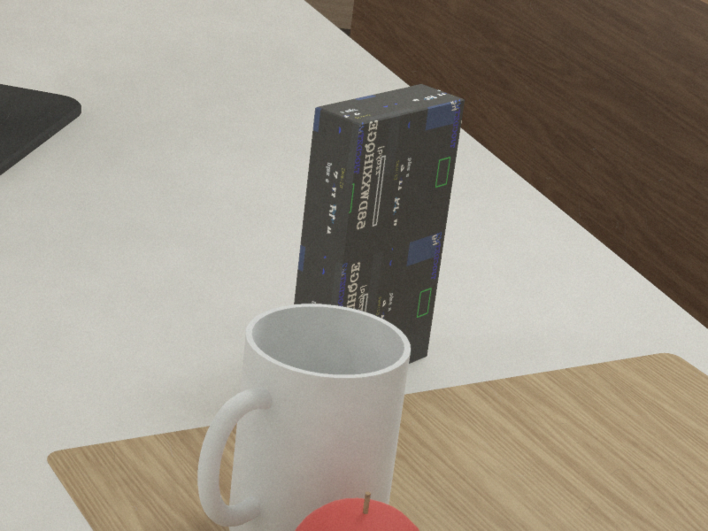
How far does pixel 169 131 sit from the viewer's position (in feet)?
4.390

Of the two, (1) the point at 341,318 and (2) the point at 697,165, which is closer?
(1) the point at 341,318

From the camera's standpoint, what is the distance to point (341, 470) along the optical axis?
0.746m

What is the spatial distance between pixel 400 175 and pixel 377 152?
3.0 centimetres

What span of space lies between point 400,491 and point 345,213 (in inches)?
6.23

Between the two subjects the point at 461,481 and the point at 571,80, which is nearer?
the point at 461,481

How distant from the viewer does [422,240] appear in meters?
0.947

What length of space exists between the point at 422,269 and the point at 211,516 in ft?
0.881

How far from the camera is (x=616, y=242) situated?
164.2cm

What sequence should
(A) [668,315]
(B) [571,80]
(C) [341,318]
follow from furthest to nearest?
(B) [571,80], (A) [668,315], (C) [341,318]

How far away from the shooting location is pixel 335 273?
0.901 m

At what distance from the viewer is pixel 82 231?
111.8 cm

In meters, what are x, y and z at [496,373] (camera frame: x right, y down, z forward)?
(0.089, 0.067, 0.985)

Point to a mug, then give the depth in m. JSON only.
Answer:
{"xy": [307, 417], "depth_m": 0.733}

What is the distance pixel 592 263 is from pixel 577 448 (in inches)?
11.39

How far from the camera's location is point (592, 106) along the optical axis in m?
1.677

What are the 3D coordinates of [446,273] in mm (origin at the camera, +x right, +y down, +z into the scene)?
(66, 6, 1123)

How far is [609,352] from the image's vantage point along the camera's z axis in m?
1.033
